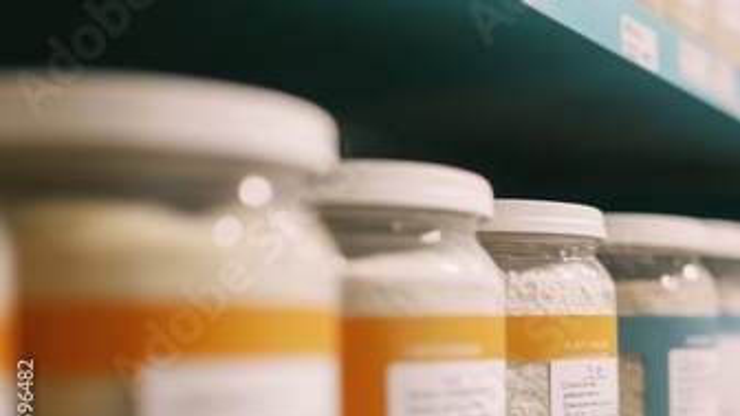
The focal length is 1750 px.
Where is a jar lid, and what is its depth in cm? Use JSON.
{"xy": [410, 188], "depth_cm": 71.7}
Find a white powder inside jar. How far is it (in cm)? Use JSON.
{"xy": [538, 403], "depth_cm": 84.7}
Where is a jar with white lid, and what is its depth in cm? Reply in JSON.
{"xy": [419, 379], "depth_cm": 71.0}
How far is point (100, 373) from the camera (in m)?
0.59
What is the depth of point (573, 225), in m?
0.86
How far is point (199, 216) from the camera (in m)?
0.61
